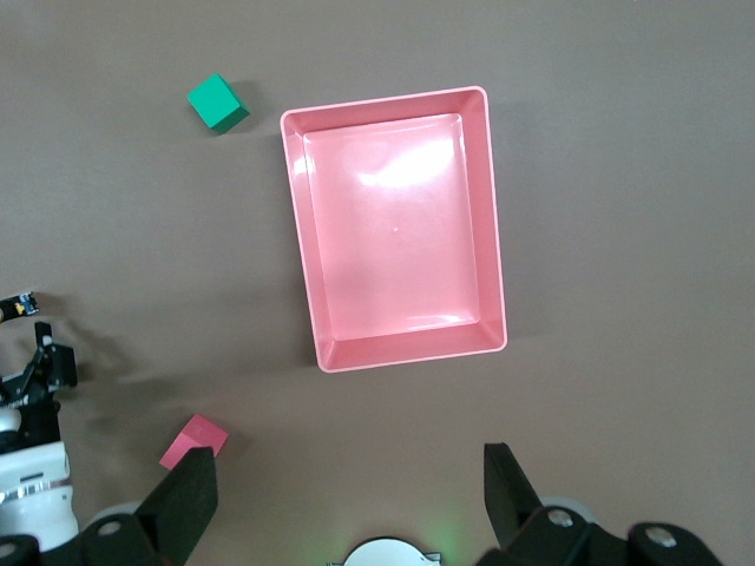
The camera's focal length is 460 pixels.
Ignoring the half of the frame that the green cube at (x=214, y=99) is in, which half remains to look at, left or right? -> right
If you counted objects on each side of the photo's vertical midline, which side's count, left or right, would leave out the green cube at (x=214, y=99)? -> right
